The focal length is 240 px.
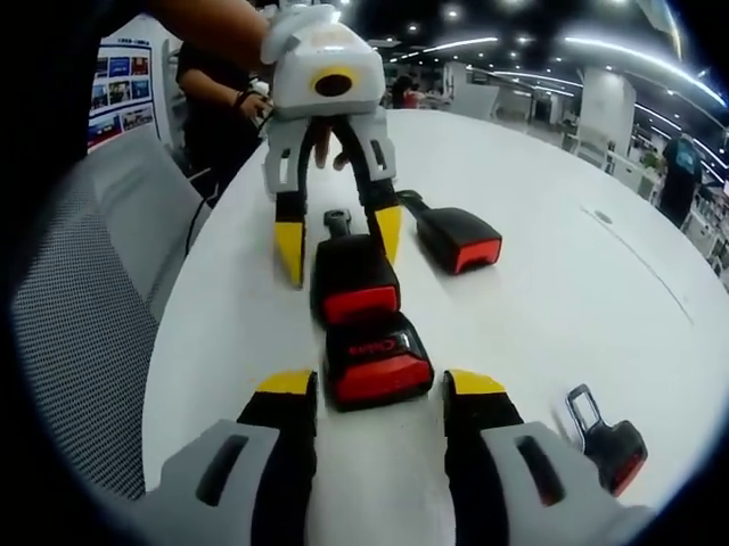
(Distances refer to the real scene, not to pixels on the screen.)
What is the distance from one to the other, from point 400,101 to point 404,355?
3.977 meters

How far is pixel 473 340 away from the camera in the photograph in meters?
0.146

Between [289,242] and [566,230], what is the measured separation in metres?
0.325

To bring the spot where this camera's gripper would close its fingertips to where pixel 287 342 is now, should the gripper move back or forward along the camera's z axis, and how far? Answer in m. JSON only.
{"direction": "forward", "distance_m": 0.028}

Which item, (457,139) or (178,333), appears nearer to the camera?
(178,333)

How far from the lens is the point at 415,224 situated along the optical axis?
25.1 centimetres

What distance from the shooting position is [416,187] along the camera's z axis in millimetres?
327

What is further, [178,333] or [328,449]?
[178,333]

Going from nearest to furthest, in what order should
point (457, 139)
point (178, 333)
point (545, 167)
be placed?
point (178, 333) → point (545, 167) → point (457, 139)

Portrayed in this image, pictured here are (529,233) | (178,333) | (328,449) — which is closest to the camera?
(328,449)

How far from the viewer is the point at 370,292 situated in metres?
0.141

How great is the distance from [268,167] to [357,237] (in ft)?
0.295

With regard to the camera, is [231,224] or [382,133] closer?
[382,133]

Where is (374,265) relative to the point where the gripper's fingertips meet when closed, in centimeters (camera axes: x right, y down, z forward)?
(-0.2, -6.4, 3.4)

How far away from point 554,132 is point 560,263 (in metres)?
5.047

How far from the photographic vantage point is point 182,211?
0.258 meters

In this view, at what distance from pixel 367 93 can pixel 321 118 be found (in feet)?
0.183

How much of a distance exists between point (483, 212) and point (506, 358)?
0.639 feet

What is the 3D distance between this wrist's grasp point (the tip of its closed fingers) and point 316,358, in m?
0.044

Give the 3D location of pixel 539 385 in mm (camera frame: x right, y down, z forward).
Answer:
(107, 75, 113)

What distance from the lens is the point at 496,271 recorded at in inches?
7.59

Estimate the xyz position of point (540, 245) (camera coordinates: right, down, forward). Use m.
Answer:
(0.186, -0.026, 0.217)

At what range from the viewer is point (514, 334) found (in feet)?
0.472

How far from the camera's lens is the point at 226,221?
0.975 feet

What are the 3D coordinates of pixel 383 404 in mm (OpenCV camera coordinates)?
(6, 74, 116)

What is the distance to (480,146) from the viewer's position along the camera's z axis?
1.801 feet

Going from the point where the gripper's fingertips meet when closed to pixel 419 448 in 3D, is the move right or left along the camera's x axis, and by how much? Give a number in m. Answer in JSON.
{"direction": "right", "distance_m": 0.021}
